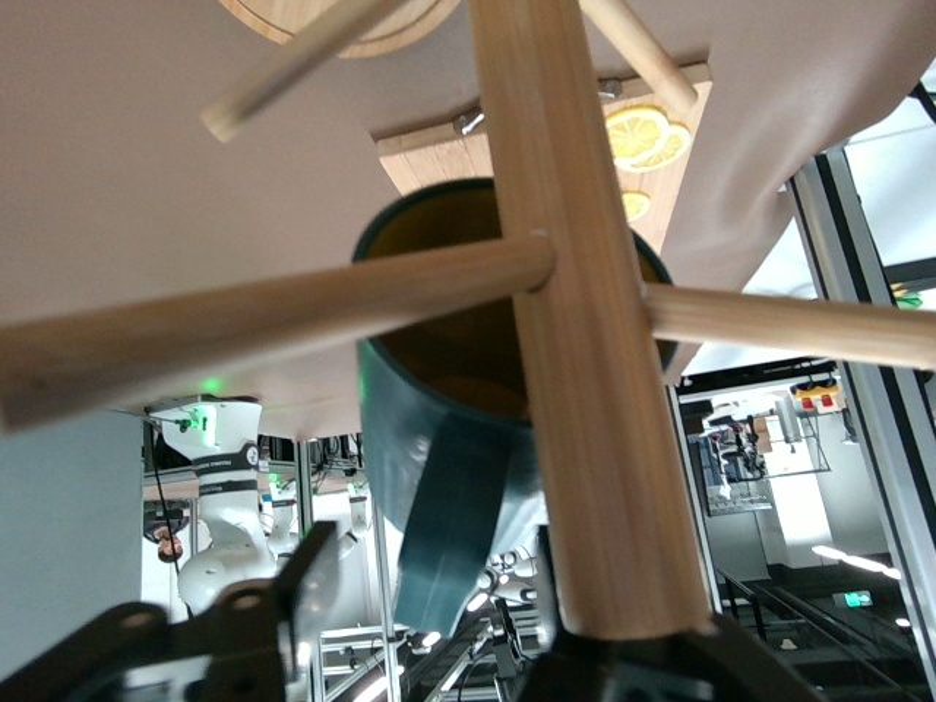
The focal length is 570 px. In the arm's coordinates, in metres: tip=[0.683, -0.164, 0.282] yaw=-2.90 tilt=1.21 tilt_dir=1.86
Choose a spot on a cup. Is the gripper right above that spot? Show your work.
Cup: pixel (455, 367)
Where the gripper would land: above the picture
Offset right in the picture ≈ 0.014 m
Offset up in the picture ≈ 0.014 m, after correcting for the viewing angle (in raw pixels, the point is below the landing spot)
Picture right, in the arm's axes = (cos(yaw), sin(yaw)) = (cos(-2.90), sin(-2.90)) = (-0.971, -0.239)
Picture up, in the arm's axes = (-sin(yaw), cos(yaw)) = (0.239, -0.971)
Move = offset right * picture right + offset up * picture up = 0.014 * (-0.971, -0.239) + 0.014 * (0.239, -0.971) = (-0.010, -0.017) m
Goal = tip + move = (0.683, -0.164) + (-0.010, -0.017) = (0.673, -0.181) m
Distance to move = sqrt((-0.010)^2 + (-0.017)^2) = 0.01972 m
Lined up (within 0.02 m)? 0.01972 < 0.02, so yes
